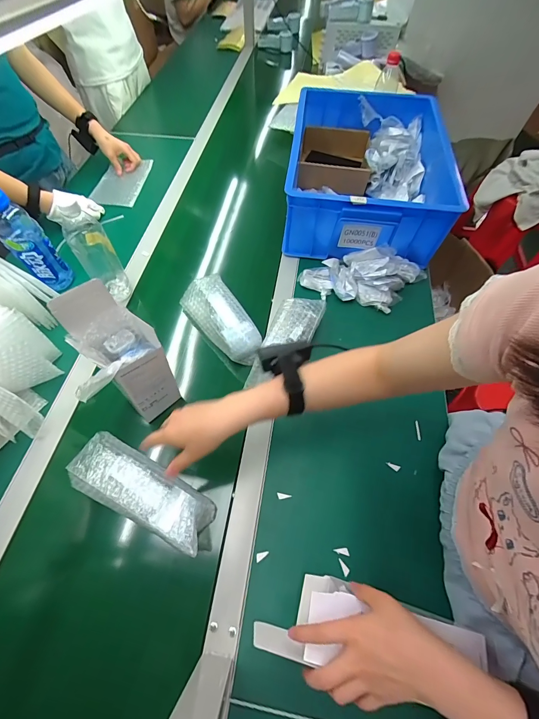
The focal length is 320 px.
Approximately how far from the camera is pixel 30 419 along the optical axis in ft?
1.66

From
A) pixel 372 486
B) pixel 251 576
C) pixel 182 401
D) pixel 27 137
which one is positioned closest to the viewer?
pixel 251 576

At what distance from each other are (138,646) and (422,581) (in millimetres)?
692

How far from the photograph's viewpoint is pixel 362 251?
2.296 ft

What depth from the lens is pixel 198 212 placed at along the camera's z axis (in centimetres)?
159.6

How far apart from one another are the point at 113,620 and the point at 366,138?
136.9 cm

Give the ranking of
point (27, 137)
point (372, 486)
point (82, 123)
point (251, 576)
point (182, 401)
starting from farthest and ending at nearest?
point (82, 123)
point (27, 137)
point (182, 401)
point (372, 486)
point (251, 576)

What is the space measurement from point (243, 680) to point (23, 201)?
94.4 cm

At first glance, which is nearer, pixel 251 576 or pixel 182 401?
pixel 251 576

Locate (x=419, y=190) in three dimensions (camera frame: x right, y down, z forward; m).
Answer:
(0.363, -0.410, 0.760)

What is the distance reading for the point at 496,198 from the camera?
1168 millimetres

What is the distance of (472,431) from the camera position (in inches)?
18.30

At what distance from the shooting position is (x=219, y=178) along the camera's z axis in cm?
142.6

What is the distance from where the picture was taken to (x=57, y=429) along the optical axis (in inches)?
21.34

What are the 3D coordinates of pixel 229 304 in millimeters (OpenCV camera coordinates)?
(-78, -108, 611)

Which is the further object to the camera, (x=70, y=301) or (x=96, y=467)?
(x=96, y=467)

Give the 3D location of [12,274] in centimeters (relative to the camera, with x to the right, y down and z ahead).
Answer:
(-45.2, -15.1, 53.8)

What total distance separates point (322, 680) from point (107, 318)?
18.58 inches

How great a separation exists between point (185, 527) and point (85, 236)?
20.89 inches

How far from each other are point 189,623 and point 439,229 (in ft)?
3.61

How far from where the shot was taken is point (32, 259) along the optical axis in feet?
1.93

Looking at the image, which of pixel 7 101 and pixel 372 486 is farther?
pixel 7 101

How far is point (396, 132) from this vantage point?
2.509ft
